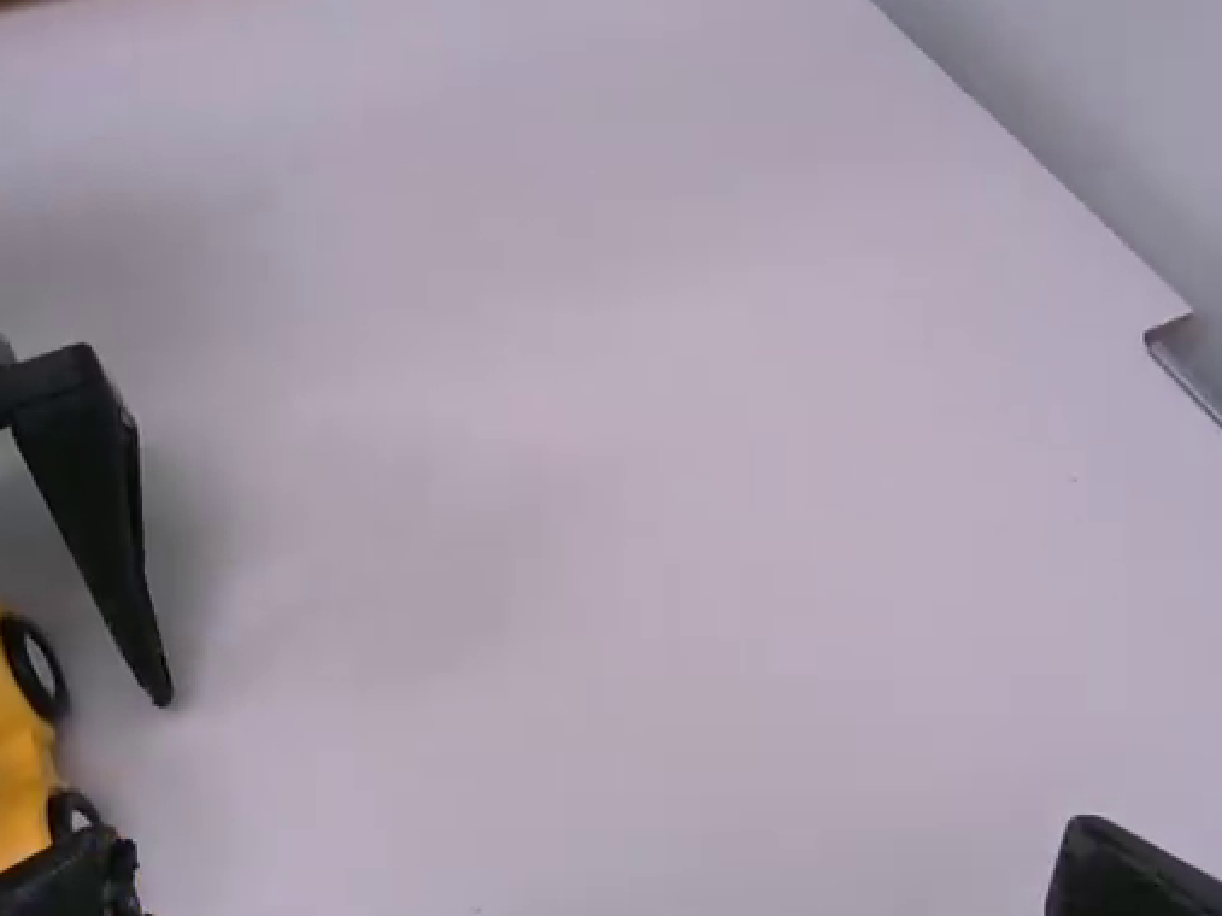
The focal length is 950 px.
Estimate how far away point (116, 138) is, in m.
0.345
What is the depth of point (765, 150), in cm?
36.4
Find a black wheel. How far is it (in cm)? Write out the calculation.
Location: (32, 659)
Opposite edges: (8, 614), (61, 720)
Size in the image = sqrt((61 - 8)^2 + (720 - 614)^2) = 119 px
Physical size: about 2.9 cm
Depth = focal length * physical size / size in the image = 950 * 2.9 / 119 = 23.2 cm
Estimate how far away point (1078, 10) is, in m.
0.360
